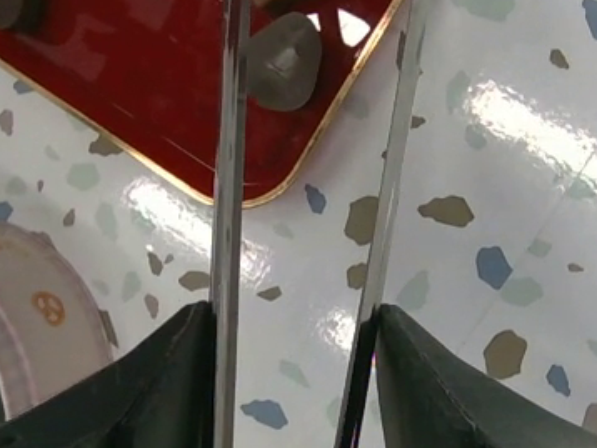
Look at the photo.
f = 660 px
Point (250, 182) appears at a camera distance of 0.253 m.
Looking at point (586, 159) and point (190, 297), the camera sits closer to point (586, 159).
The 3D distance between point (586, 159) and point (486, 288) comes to 0.057 m.
